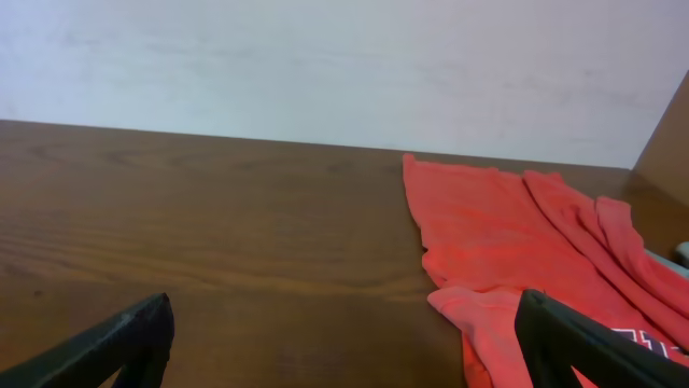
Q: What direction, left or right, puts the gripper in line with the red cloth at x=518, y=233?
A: Right
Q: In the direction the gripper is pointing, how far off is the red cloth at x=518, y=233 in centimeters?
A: Around 28.6 centimeters
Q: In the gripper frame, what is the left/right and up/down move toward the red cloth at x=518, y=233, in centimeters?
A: Right by 20.8 centimeters, down by 14.5 centimeters
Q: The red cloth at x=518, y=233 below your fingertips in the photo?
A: No
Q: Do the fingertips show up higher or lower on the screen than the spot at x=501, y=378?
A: Higher
